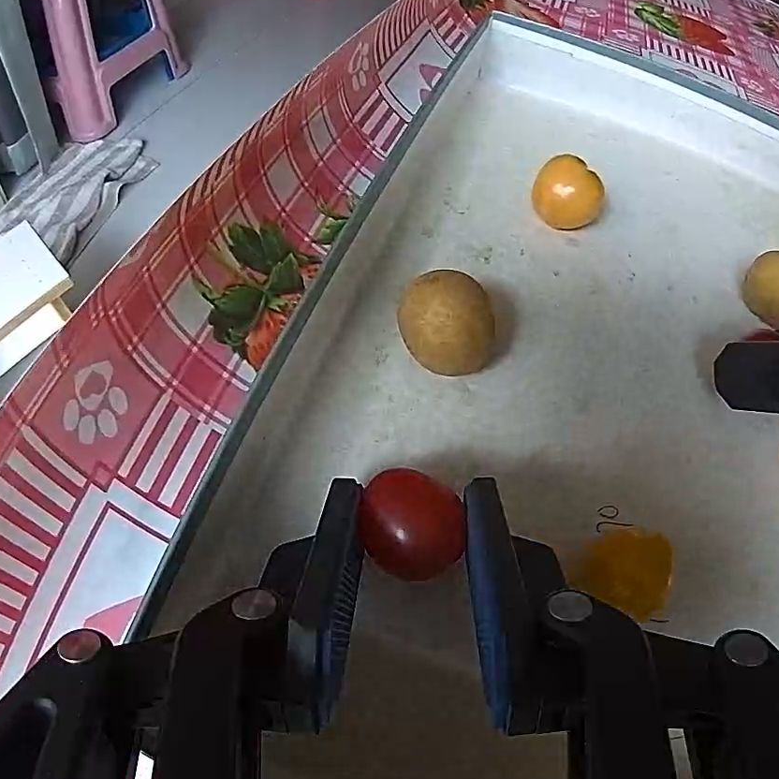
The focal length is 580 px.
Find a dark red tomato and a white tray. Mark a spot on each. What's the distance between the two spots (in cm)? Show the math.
Dark red tomato: at (411, 524), depth ≈ 10.9 cm
White tray: at (598, 100), depth ≈ 25.1 cm
Difference in the image plane ≈ 17.7 cm
Depth difference = 25.1 − 10.9 = 14.2 cm
Total distance = √(difference in the image plane² + depth difference²) = √(17.7² + 14.2²) = 22.7 cm
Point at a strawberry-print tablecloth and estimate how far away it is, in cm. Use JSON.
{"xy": [149, 362], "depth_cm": 12.7}
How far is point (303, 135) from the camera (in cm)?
17.3
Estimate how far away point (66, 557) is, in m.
0.103
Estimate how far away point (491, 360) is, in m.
0.161
